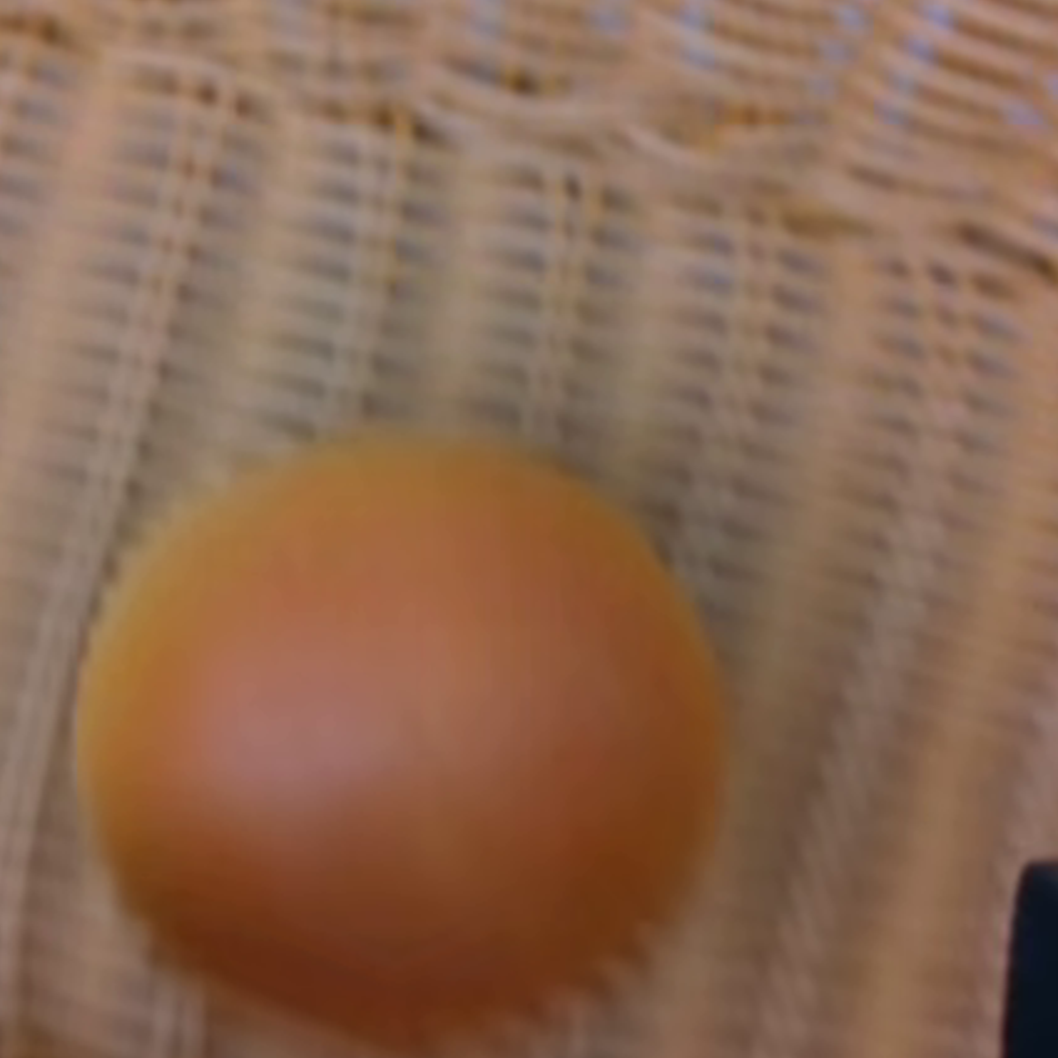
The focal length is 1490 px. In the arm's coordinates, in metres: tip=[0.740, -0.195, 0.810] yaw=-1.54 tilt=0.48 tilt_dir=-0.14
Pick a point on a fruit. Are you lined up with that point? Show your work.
Fruit: at (397, 725)
Going straight down, the gripper lands at: (379, 857)
Gap right in the picture ≈ -0.002 m
Gap up in the picture ≈ 0.018 m
Picture right, in the arm's axes = (cos(yaw), sin(yaw)) = (cos(-1.54), sin(-1.54)) = (0.031, -1.000)
Picture up, in the arm's axes = (-sin(yaw), cos(yaw)) = (1.000, 0.031)
Move = gap right × picture right + gap up × picture up = -0.002 × (0.031, -1.000) + 0.018 × (1.000, 0.031) = (0.018, 0.003) m
New position = tip + move = (0.740, -0.195) + (0.018, 0.003) = (0.758, -0.192) m
Length of the move = √(0.018² + 0.003²) = 0.018 m
Lined up (within 0.02 m)? 0.018 < 0.02, so yes
